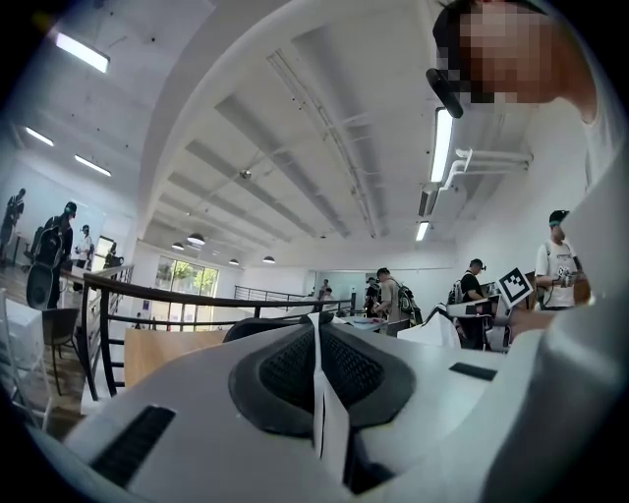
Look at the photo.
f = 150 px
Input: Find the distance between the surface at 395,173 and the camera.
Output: 2.54 meters
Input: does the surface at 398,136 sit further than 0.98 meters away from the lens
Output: yes
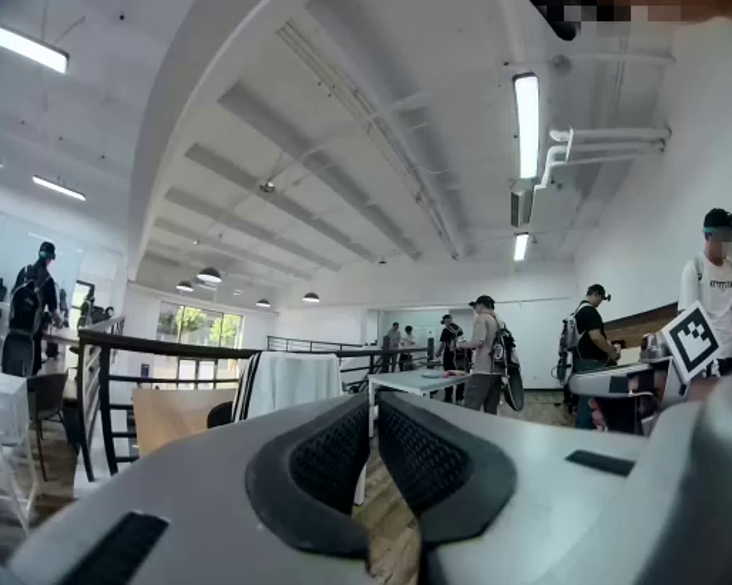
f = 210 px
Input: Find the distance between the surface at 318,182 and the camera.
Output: 3.42 meters
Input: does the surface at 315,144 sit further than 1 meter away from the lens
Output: yes
